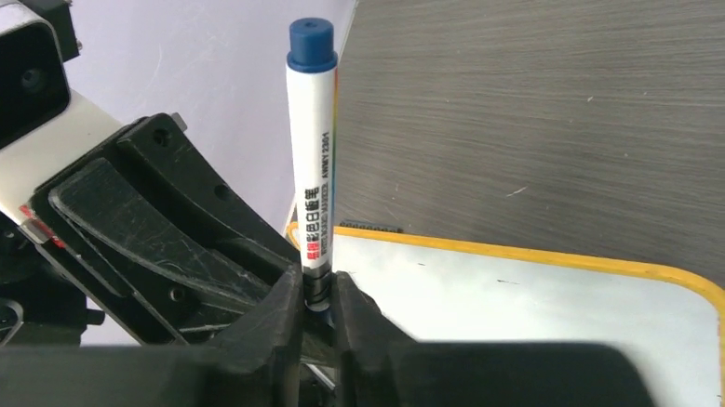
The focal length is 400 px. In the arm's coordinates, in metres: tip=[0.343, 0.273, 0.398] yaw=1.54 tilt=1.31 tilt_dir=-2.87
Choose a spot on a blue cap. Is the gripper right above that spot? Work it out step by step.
Blue cap: at (312, 58)
Going straight down, the gripper lands at: (524, 308)
Error right in the image ≈ 0.059 m (measured parallel to the ground, though from here the point appears left of the landing spot)
Error up in the image ≈ 0.031 m
Image right, in the arm's axes = (cos(yaw), sin(yaw)) = (cos(1.54), sin(1.54)) = (0.031, 1.000)
Image up, in the arm's axes = (-sin(yaw), cos(yaw)) = (-1.000, 0.031)
Move = error right · image right + error up · image up = 0.059 · (0.031, 1.000) + 0.031 · (-1.000, 0.031) = (-0.029, 0.060) m
New position = tip + move = (0.343, 0.273) + (-0.029, 0.060) = (0.314, 0.333) m
Distance to move = √((-0.029)² + 0.060²) = 0.067 m
Lined up (within 0.02 m)? 0.067 ≥ 0.02, so no
